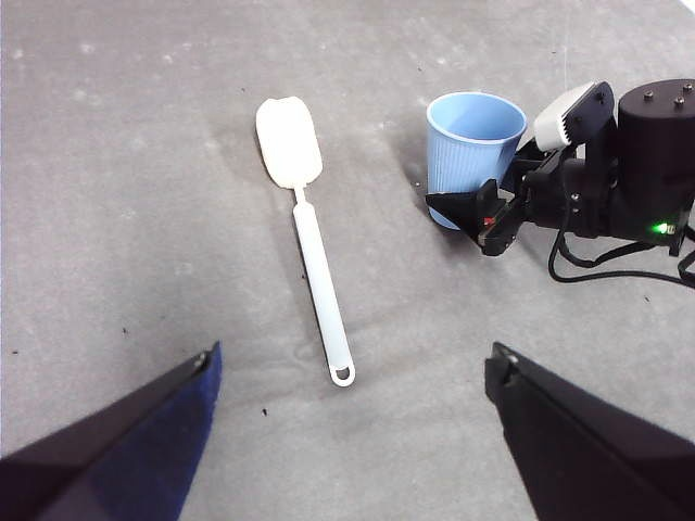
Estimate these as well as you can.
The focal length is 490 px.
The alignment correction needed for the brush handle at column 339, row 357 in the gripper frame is 1 cm left and 14 cm down.
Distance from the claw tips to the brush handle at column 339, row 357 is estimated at 26 cm.
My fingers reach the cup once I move 11 cm right, 3 cm up and 35 cm forward.
